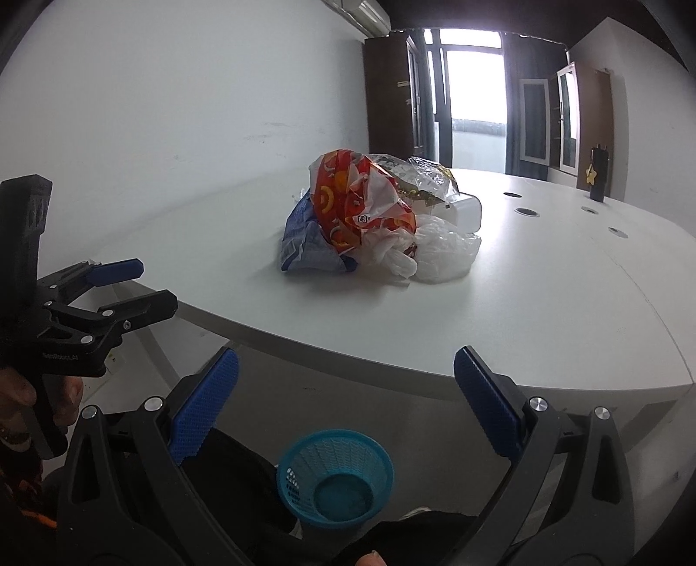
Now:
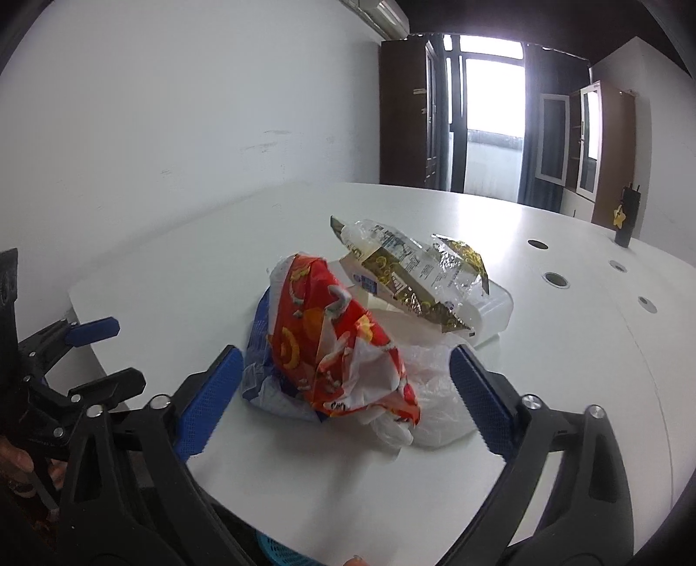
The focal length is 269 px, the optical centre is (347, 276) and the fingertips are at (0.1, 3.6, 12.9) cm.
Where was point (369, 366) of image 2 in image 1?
[379, 193]
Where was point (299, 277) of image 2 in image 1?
[330, 159]
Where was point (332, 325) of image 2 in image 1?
[355, 167]
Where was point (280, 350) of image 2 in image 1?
[320, 200]
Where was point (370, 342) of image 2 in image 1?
[378, 171]
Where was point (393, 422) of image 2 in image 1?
[401, 253]
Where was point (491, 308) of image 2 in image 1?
[463, 205]
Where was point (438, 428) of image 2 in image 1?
[434, 259]
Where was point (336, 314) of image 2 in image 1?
[357, 162]
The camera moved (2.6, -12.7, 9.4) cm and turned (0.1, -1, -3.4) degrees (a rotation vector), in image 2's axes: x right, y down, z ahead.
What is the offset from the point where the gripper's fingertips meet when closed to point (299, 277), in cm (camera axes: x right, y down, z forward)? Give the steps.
Same point in image 1: (330, 159)
Lens distortion: too large to triangulate
Estimated depth: about 17.4 cm
Right of the camera = (x - centre x) * depth / focal length = (299 - 347) * 17.4 / 269 = -3.1 cm
Down from the camera = (y - centre y) * depth / focal length = (277 - 276) * 17.4 / 269 = 0.1 cm
From the fingertips = (right, down, depth) - fingertips = (-3.1, 0.1, 17.4) - (0.1, 3.6, 12.9) = (-3.2, -3.5, 4.5) cm
Would the fingertips close on that exact spot? no
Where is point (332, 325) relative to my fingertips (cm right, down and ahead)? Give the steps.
Same point in image 1: (355, 167)
Lens distortion: too large to triangulate
Estimated depth: about 14.1 cm
Right of the camera = (x - centre x) * depth / focal length = (332 - 347) * 14.1 / 269 = -0.8 cm
Down from the camera = (y - centre y) * depth / focal length = (325 - 276) * 14.1 / 269 = 2.6 cm
From the fingertips = (right, down, depth) - fingertips = (-0.8, 2.6, 14.1) - (0.1, 3.6, 12.9) = (-0.9, -1.0, 1.2) cm
Would the fingertips close on that exact spot? maybe
